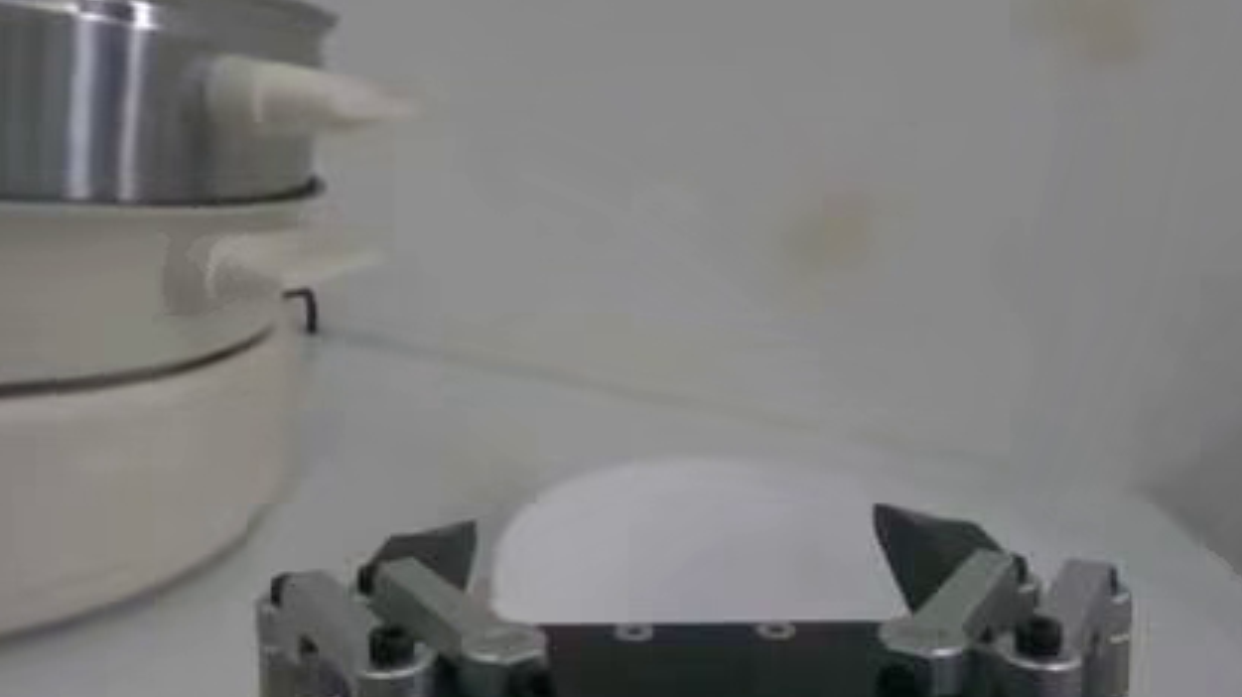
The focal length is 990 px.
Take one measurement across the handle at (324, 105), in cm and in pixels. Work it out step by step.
Physical span ≈ 7.2 cm
Endpoints: (205, 86), (396, 118)
Apparent span = √((396 - 205)² + (118 - 86)²) = 194 px
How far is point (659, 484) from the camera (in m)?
0.50
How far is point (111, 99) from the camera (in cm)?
29.9
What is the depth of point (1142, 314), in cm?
68.4
